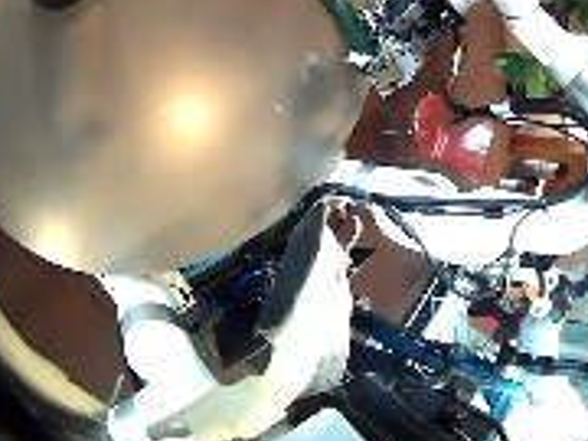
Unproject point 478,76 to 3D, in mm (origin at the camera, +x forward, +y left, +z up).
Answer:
(2645, -2826, 2100)

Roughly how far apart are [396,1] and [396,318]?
3.271m

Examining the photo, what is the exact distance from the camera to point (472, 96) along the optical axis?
2.654 meters

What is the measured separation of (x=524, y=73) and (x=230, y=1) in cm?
210.6

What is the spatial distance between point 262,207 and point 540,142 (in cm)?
882.8

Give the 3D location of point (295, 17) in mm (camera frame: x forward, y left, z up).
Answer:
(338, 22, 337)

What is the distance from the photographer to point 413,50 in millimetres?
358

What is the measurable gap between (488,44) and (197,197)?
5.129 m

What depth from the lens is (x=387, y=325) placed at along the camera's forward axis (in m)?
0.803

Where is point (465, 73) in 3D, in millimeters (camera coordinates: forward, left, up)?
(2325, -2237, 1856)

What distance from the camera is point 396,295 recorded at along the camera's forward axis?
2722 mm

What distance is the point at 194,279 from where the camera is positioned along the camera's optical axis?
511mm

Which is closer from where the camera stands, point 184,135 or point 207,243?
point 184,135

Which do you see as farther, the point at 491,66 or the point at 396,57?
the point at 491,66

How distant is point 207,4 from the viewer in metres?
0.267

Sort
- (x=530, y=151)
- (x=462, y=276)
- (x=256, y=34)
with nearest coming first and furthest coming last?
(x=256, y=34), (x=462, y=276), (x=530, y=151)

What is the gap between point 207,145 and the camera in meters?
0.361

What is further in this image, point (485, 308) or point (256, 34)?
point (485, 308)

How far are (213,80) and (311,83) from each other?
0.182 metres

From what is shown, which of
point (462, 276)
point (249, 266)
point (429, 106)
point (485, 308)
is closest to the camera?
point (249, 266)

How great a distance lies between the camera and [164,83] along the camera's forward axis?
293mm

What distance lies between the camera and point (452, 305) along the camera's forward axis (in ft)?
10.020

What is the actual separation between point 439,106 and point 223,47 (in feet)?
5.239
